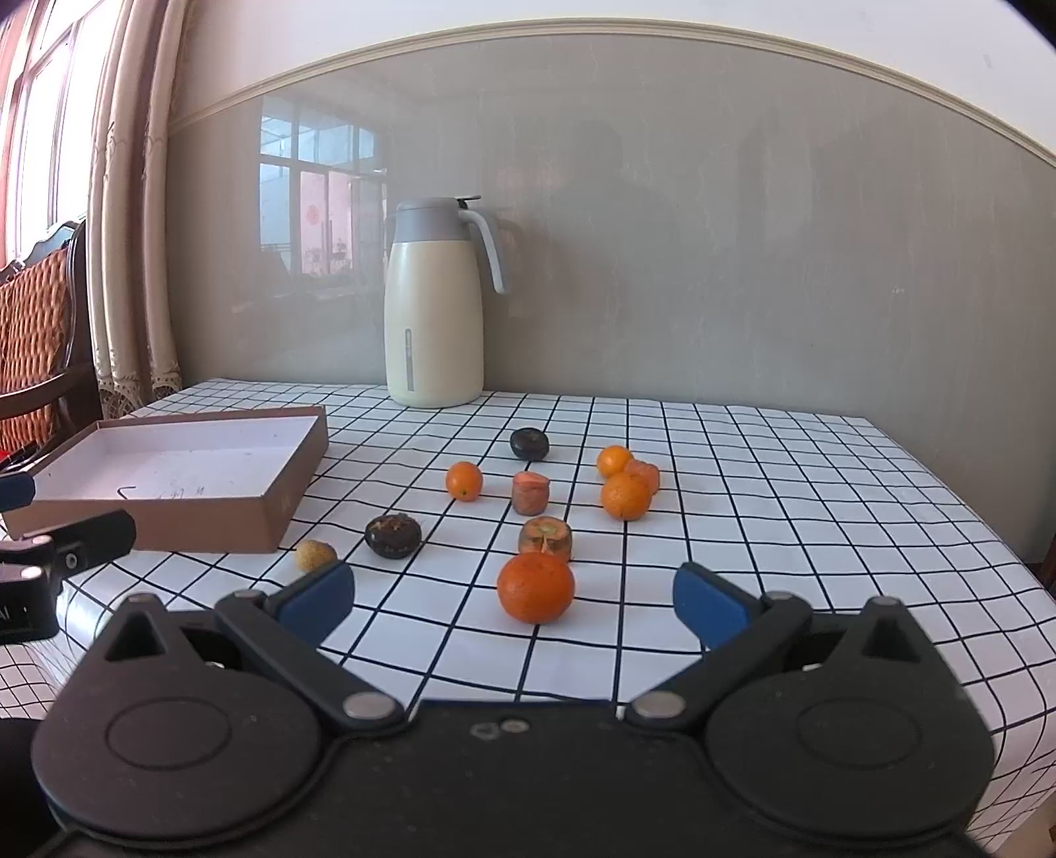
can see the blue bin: N
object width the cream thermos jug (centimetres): 12.8
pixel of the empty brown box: x=198, y=475
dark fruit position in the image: x=393, y=534
